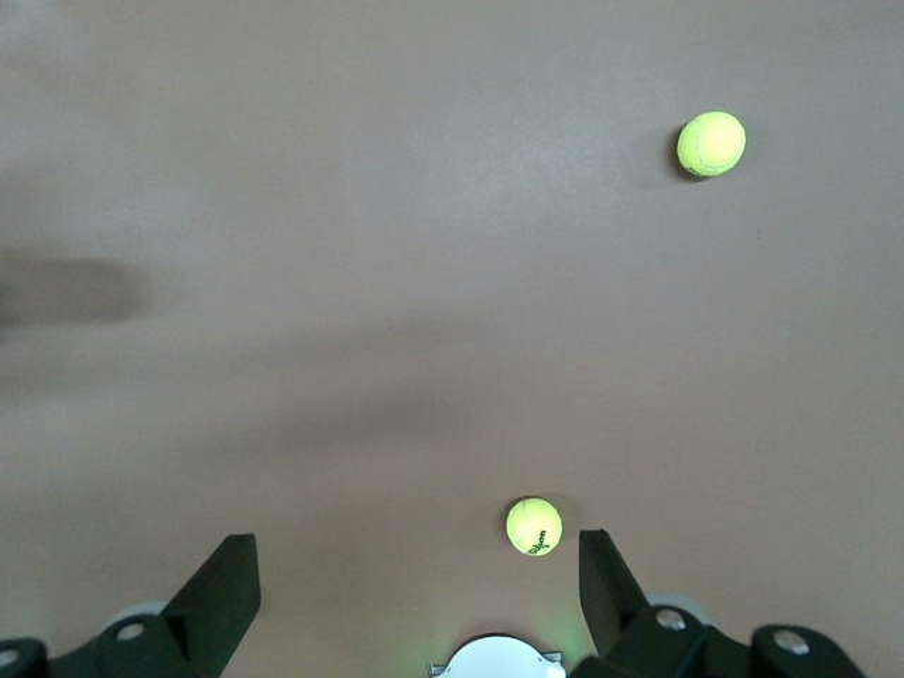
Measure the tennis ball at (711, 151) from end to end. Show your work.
True span ≈ 6.4 cm
Endpoints: (711, 112), (711, 175)
Span in pixels = 175 − 112 = 63 px
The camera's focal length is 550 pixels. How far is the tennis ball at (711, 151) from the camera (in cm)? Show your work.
Distance from the camera = focal length × true span ÷ span in pixels = 550 × 6.4 ÷ 63 = 55.9 cm
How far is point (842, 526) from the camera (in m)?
0.70
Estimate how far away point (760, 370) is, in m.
0.66
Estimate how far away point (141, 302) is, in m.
0.66
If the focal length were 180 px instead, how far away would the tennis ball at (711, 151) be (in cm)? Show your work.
Distance from the camera = focal length × true span ÷ span in pixels = 180 × 6.4 ÷ 63 = 18.3 cm
